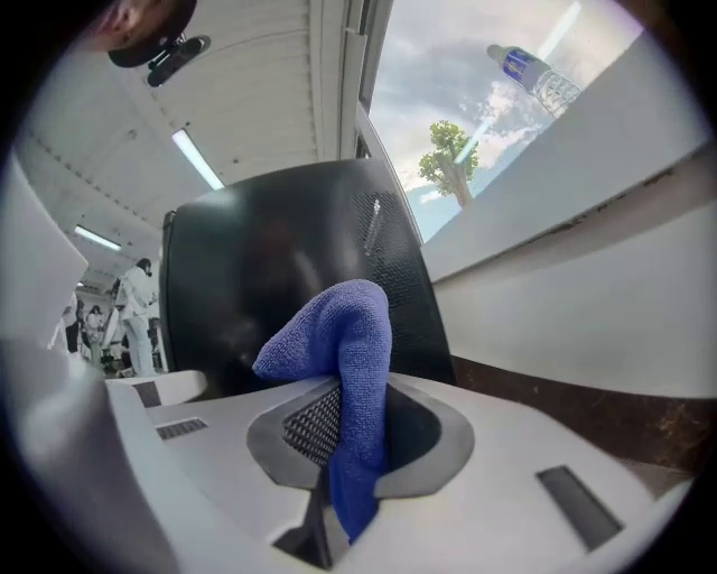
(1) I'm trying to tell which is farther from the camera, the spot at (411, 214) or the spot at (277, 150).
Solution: spot at (277, 150)
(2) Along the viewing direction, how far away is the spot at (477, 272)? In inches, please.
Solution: 11.4
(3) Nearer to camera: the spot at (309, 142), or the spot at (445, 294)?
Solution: spot at (445, 294)
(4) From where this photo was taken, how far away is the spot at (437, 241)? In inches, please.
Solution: 13.7
